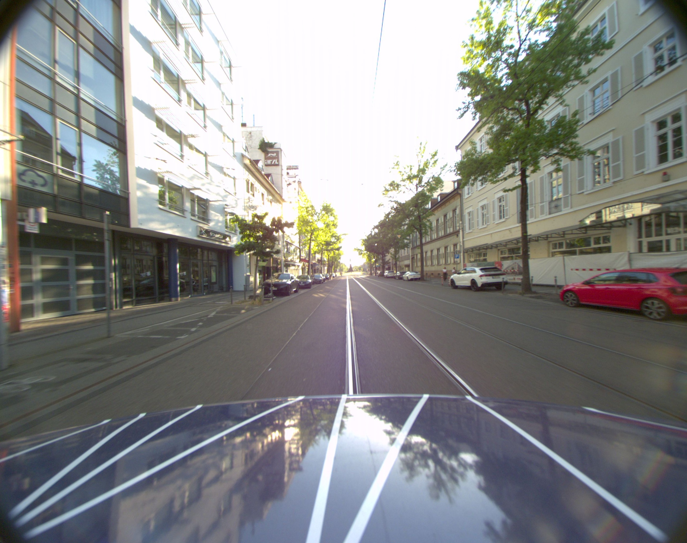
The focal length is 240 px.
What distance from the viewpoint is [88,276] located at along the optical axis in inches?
387

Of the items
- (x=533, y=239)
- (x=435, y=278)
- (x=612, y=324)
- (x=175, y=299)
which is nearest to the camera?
(x=612, y=324)

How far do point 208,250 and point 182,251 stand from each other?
9.36 feet

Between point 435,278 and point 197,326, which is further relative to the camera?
point 435,278

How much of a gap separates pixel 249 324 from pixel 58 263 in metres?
7.47

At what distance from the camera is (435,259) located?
126ft

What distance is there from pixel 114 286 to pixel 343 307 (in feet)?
33.7

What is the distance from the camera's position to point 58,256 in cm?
885

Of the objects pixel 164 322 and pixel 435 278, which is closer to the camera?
pixel 164 322

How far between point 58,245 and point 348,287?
65.7 ft

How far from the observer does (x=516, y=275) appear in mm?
18804

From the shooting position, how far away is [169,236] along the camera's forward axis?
1228cm

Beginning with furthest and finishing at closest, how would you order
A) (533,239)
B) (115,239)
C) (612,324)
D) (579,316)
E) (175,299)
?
(533,239) → (175,299) → (115,239) → (579,316) → (612,324)

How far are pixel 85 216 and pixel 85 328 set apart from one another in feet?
13.3

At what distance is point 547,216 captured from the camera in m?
16.7

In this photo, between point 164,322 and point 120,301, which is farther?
point 120,301

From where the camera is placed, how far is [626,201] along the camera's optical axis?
39.4 ft

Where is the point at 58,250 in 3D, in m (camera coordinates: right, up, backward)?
(-10.51, 0.85, -8.87)

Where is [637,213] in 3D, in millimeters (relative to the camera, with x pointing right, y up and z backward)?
(14037, 2935, -11594)

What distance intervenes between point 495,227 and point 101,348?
88.3 ft

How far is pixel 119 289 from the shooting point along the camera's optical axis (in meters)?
11.0

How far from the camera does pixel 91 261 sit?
32.7 feet

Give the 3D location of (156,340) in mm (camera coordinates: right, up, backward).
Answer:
(-5141, -1792, -6580)
